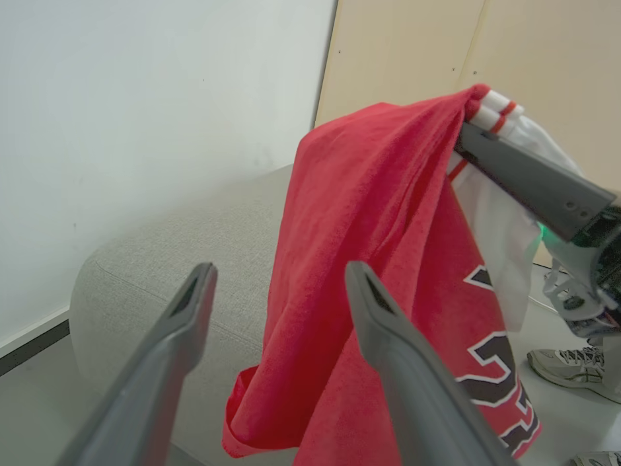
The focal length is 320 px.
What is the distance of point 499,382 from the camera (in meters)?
0.184

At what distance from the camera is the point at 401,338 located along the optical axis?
7.9 centimetres

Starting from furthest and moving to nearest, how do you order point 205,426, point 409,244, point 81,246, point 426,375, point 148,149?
point 148,149
point 81,246
point 205,426
point 409,244
point 426,375

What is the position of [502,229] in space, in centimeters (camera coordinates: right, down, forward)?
(10.2, -0.2, 18.2)

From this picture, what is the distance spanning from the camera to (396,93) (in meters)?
1.495

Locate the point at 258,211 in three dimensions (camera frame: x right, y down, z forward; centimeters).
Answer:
(-9.3, -3.9, 57.6)

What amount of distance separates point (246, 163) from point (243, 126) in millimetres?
143

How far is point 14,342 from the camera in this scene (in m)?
0.542

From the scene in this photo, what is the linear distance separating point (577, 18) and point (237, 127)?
1.259 metres

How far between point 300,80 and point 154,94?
2.644 feet

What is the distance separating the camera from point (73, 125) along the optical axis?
551 millimetres

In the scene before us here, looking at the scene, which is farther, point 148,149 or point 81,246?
point 148,149

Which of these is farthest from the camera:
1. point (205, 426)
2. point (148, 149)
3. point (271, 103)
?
point (271, 103)

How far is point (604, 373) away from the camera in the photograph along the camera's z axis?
807 mm

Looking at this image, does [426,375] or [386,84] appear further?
[386,84]

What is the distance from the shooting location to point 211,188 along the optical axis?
3.367 feet

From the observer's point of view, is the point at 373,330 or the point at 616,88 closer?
the point at 373,330

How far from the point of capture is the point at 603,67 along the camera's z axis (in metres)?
1.228

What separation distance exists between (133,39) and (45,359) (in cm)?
68.7

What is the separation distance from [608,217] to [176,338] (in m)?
0.167

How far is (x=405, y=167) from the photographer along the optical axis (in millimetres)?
162

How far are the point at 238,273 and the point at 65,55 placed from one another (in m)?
0.488

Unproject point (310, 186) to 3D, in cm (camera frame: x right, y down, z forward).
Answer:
(0.0, -2.9, 20.5)
